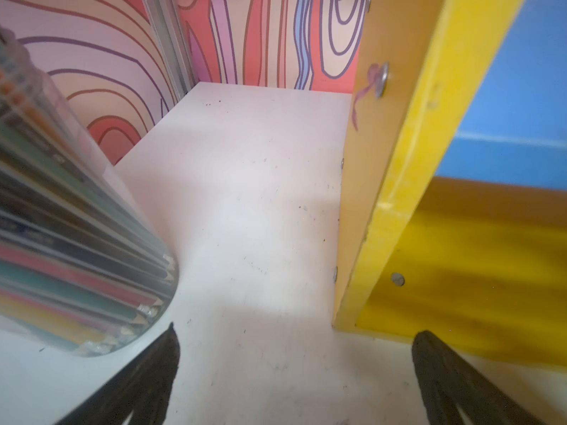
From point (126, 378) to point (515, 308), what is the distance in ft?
0.721

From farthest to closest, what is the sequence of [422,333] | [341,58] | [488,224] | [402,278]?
[341,58], [488,224], [402,278], [422,333]

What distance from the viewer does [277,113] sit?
34.5cm

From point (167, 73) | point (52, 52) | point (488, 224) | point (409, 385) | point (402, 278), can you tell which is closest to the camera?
point (409, 385)

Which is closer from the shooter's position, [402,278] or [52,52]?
[402,278]

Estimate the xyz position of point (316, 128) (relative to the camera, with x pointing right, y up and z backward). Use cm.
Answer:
(4.6, 10.6, -31.6)

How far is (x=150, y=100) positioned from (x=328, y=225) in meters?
0.352

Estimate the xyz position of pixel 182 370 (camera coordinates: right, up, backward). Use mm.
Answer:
(-63, -93, -153)

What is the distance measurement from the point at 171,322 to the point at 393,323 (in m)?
0.151

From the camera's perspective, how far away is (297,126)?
1.055ft

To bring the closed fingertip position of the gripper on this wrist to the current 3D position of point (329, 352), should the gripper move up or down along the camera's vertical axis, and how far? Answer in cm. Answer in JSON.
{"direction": "down", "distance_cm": 3.5}

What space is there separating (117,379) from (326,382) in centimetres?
11.6

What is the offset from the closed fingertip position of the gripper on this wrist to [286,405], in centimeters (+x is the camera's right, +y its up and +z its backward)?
(-0.3, -5.5, -4.3)

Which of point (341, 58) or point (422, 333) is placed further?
point (341, 58)

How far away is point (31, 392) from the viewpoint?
0.500 feet

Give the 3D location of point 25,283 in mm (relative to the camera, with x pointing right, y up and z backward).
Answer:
(-110, -28, -107)

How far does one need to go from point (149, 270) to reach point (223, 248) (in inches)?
2.38

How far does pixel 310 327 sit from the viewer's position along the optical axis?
16.3 cm

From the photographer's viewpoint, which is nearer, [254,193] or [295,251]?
[295,251]

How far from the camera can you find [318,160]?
0.902 feet

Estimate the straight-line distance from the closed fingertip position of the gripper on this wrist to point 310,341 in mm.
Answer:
71

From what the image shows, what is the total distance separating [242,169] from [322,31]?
9.88 inches

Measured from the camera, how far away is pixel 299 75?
1.314 ft

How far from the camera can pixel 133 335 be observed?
161 mm

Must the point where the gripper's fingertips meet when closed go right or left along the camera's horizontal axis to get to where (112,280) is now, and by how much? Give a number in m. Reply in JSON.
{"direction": "left", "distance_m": 0.098}

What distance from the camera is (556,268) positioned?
0.169 m

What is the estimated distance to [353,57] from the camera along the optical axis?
0.368 meters
